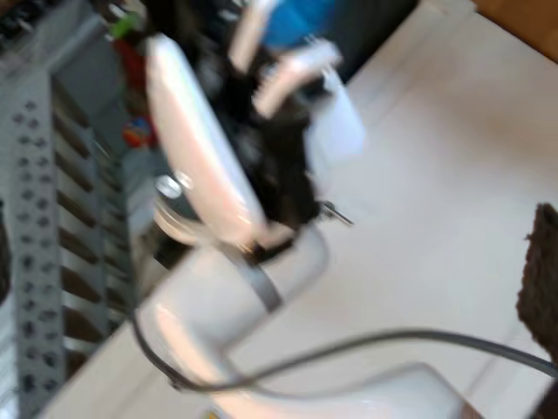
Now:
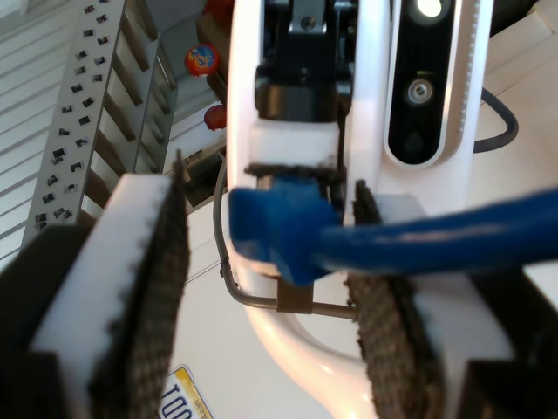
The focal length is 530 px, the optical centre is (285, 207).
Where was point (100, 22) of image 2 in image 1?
[33, 127]
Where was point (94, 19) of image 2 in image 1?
[26, 126]
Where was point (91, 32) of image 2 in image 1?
[26, 139]
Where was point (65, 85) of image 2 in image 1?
[15, 194]
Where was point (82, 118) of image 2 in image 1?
[40, 220]
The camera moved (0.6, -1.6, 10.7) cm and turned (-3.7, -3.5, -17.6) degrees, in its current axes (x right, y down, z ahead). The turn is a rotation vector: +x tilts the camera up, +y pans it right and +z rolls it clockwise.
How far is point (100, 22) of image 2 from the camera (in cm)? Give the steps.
In image 1: (33, 127)
Lens distortion: small
With the camera's turn undone = (33, 127) rotated by (3.7, 3.5, 17.6) degrees = (108, 27)
Shift in x = 108 − 100 = 8 px, too small to triangulate
Depth ≈ 298.7 cm
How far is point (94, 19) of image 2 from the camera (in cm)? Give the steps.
In image 1: (26, 126)
Lens distortion: small
With the camera's turn undone = (26, 126) rotated by (3.7, 3.5, 17.6) degrees = (102, 24)
Shift in x = 102 − 94 = 8 px, too small to triangulate
Depth ≈ 298.4 cm
